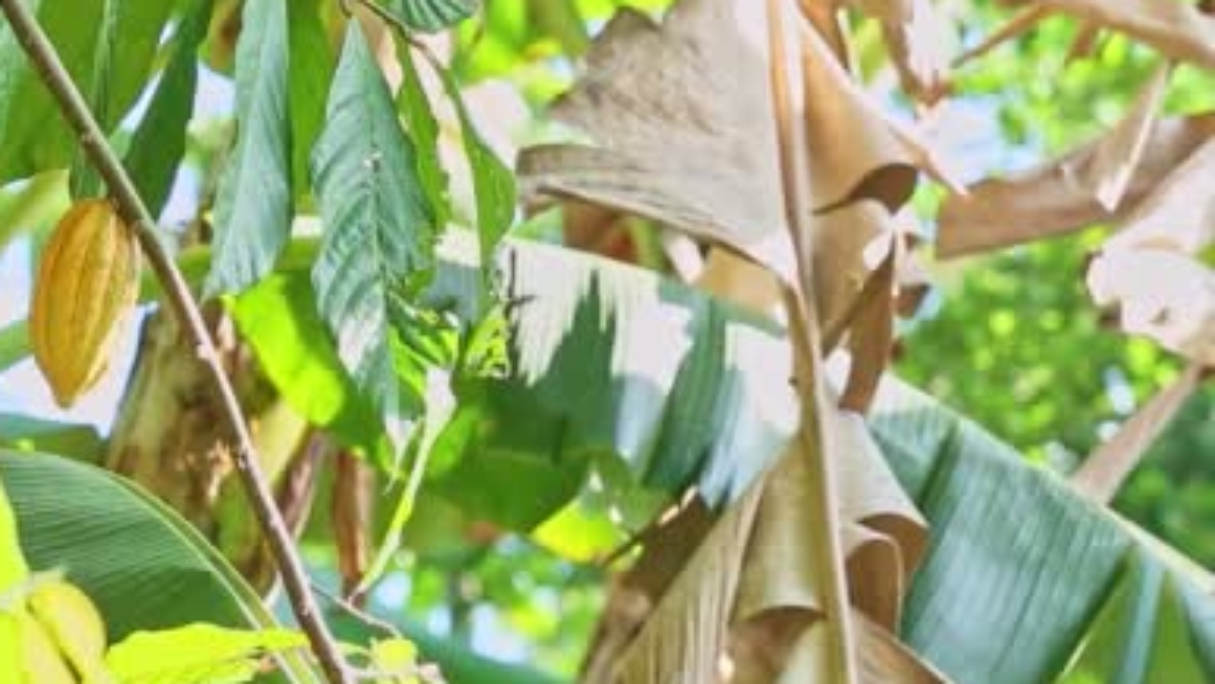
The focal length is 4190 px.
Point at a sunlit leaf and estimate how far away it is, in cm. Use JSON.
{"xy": [365, 221], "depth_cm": 287.9}
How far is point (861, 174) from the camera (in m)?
4.15
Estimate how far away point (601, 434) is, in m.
4.22
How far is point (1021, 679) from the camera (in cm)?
415.1
